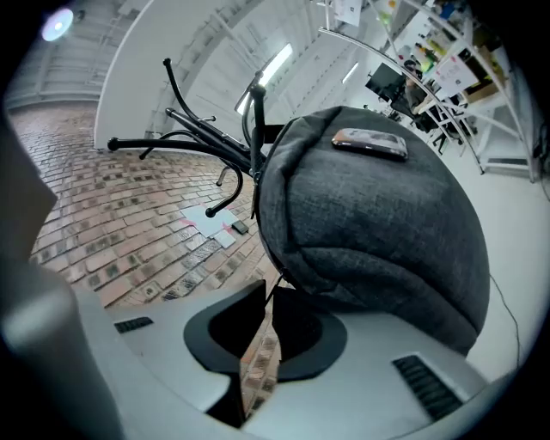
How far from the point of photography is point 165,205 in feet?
1.791

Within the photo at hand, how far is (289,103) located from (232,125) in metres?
1.633

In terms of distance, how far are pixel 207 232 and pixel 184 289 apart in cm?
29.9

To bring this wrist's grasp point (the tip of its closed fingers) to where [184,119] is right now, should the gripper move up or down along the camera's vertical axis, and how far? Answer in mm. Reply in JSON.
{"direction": "up", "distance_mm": 326}

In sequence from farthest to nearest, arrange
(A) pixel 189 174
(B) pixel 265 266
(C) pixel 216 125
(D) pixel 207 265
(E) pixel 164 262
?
(C) pixel 216 125
(A) pixel 189 174
(B) pixel 265 266
(D) pixel 207 265
(E) pixel 164 262

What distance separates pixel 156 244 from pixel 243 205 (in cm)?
67.0

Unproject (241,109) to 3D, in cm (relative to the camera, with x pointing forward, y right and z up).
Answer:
(128.7, -39.0, 136.6)

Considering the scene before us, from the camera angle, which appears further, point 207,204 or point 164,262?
point 207,204

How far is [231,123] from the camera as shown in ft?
5.917

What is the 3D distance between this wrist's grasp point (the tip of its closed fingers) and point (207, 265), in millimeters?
472

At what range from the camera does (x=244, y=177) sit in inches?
59.10

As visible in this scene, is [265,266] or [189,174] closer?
[265,266]

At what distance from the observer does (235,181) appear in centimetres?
124.7

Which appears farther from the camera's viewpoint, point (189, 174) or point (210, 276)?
point (189, 174)

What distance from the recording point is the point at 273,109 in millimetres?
2219

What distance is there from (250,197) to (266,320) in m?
0.979

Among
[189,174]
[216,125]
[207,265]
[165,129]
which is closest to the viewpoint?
[207,265]

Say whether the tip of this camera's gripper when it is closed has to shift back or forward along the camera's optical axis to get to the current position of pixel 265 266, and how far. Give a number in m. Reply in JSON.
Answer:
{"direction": "forward", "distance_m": 0.554}

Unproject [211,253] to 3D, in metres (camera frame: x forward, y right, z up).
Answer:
(0.534, -0.269, -0.142)

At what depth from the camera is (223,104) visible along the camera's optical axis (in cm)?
140.4

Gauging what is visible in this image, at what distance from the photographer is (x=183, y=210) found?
60.3 centimetres

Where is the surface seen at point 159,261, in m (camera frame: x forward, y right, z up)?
(0.365, -0.403, -0.145)

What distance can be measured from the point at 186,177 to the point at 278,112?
273.3 centimetres

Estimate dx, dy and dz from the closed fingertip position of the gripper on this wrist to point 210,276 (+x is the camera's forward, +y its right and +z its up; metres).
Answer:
(0.346, -0.235, -0.161)

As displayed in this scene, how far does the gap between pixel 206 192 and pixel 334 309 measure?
953 mm

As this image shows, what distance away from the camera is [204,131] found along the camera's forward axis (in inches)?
9.94

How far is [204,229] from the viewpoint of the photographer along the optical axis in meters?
0.600
